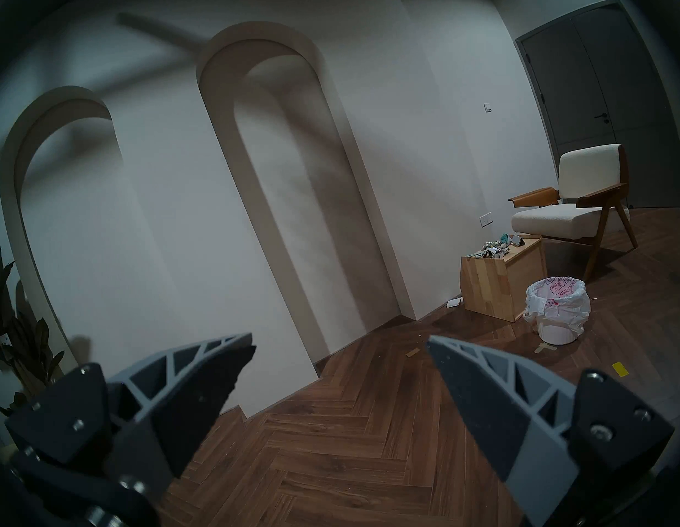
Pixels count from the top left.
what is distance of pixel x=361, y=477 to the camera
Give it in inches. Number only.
35.9
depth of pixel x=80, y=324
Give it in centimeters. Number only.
128.5
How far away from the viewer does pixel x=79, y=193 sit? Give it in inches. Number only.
49.1
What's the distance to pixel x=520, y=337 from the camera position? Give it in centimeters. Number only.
130.4
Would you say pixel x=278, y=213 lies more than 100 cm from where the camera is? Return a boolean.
true
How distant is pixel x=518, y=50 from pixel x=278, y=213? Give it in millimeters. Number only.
3460
